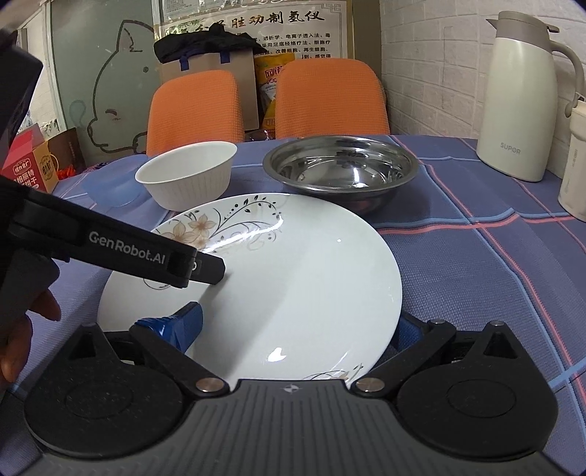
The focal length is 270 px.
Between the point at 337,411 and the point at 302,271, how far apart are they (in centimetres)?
13.7

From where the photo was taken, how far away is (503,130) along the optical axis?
28.3cm

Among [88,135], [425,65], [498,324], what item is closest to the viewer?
[498,324]

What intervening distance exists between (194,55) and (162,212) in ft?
3.272

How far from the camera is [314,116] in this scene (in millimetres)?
805

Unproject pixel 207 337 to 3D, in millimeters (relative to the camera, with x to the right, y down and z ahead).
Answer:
(-51, 57, 147)

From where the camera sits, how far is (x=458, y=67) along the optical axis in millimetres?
511

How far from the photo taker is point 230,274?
0.188 m

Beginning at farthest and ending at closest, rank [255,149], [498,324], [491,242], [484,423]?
[255,149], [491,242], [498,324], [484,423]

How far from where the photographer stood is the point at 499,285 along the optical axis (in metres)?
0.155

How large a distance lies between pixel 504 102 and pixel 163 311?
1.514ft

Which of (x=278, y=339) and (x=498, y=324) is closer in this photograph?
(x=498, y=324)

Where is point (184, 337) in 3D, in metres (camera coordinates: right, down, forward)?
(-0.047, 0.042, 0.105)

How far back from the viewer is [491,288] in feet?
0.507

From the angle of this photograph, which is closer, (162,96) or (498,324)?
(498,324)

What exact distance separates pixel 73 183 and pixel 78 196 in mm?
119

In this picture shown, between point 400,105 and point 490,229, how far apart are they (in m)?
0.957

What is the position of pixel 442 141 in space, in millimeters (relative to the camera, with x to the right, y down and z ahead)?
(264, -175, 414)

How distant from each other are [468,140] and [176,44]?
1147mm

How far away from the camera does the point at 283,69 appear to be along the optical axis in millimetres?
765

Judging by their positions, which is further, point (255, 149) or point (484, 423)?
point (255, 149)

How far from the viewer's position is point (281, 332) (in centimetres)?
14.8

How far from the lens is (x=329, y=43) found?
103.3 cm
